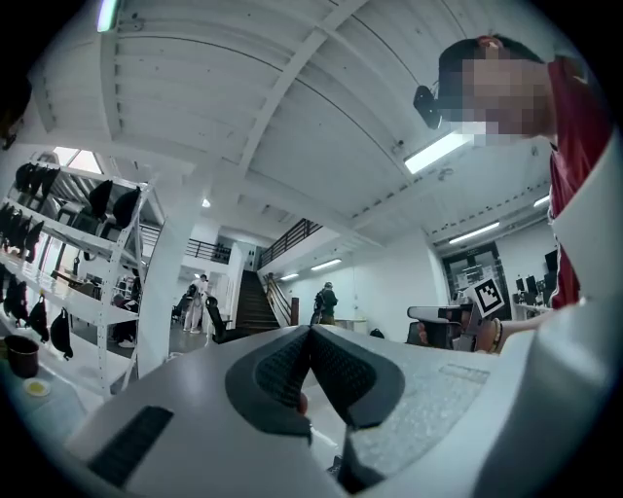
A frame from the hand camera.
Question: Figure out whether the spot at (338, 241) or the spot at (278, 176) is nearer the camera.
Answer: The spot at (278, 176).

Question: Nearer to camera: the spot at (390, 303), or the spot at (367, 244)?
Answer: The spot at (390, 303).

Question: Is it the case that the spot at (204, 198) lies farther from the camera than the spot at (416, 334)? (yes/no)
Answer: No.

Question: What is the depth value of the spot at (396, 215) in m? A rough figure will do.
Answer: 2.5 metres.

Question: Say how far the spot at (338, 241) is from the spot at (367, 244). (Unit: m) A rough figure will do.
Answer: 1.1 metres.

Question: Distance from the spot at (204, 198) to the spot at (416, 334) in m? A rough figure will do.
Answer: 3.3 metres.

